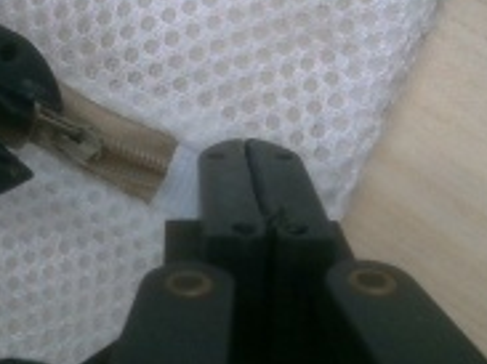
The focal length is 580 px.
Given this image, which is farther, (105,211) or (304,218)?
(105,211)

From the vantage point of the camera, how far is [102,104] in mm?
112

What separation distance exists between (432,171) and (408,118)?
0.036 feet

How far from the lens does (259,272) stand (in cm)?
7.3

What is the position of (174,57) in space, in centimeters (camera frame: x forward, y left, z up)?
(11.0, 1.3, 2.4)

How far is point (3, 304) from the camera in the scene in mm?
112

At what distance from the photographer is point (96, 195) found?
11.1 cm

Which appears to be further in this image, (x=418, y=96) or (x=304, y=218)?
(x=418, y=96)

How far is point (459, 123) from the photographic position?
0.369 feet

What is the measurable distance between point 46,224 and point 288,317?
0.193 ft

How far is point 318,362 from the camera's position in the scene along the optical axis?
0.074 m

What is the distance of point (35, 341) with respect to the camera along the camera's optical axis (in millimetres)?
112

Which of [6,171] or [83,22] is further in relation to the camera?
[83,22]

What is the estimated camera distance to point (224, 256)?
72mm

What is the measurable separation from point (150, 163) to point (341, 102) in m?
0.037

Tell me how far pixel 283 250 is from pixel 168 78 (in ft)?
0.169

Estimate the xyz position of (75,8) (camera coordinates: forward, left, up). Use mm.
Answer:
(111, 33, 34)
